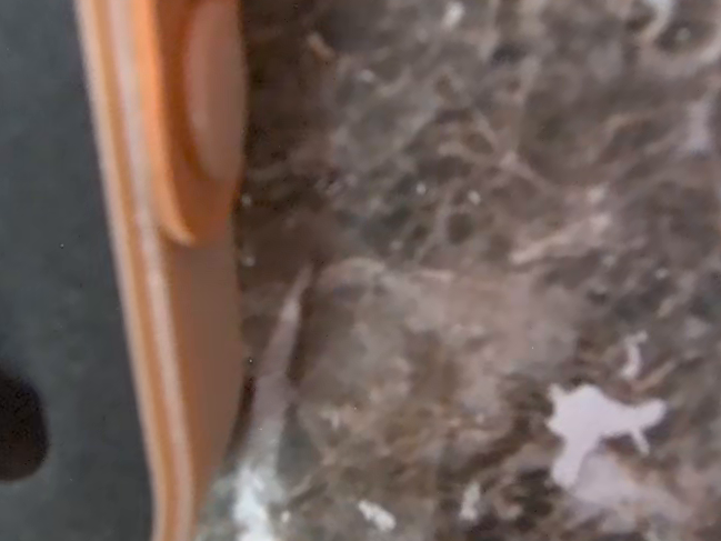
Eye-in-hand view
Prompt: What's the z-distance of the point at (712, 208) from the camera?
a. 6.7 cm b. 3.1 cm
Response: a.

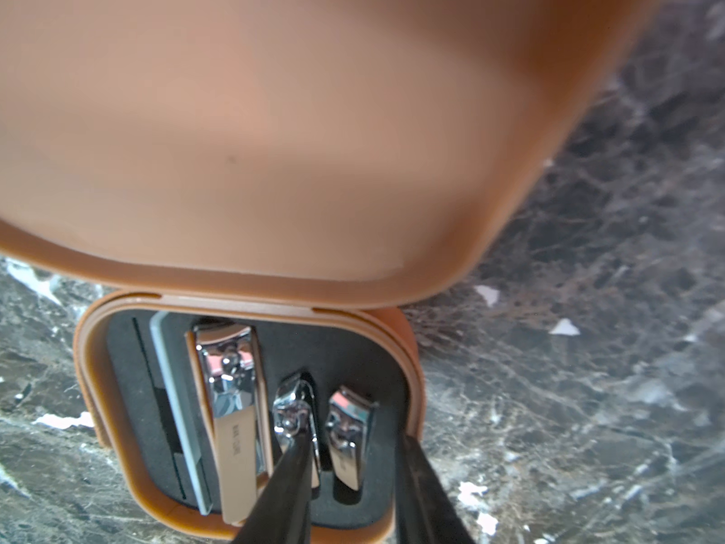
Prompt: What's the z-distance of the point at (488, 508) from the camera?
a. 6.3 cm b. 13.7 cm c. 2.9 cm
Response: b.

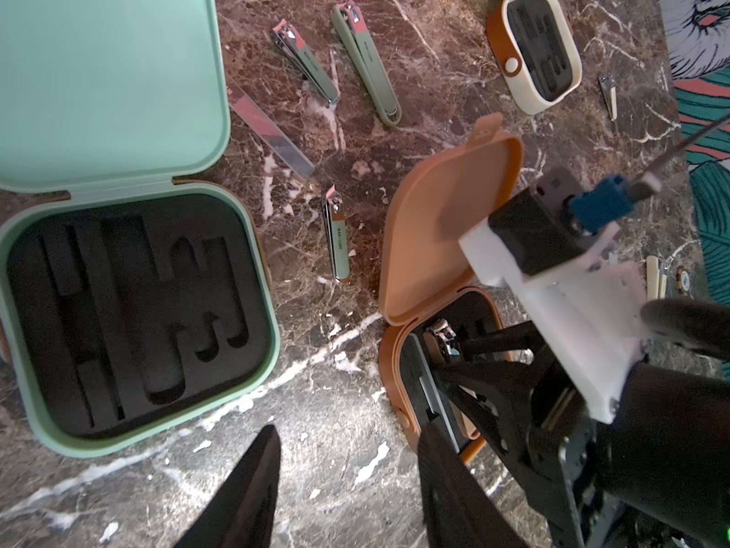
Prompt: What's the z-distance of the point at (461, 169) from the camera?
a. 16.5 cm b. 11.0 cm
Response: a.

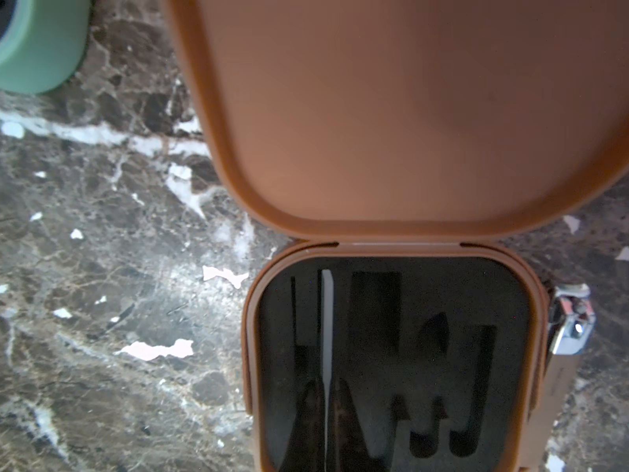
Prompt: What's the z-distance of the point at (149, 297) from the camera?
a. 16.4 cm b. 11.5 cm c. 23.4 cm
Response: b.

